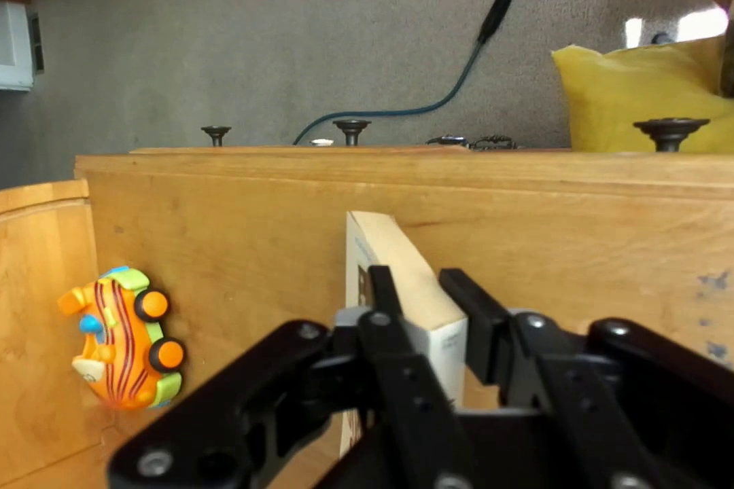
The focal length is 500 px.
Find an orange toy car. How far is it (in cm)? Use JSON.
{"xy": [124, 333], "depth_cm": 40.3}
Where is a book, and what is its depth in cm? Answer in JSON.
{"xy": [393, 240], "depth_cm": 21.0}
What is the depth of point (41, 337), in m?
0.483
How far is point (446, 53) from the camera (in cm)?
101.4
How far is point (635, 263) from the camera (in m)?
0.184
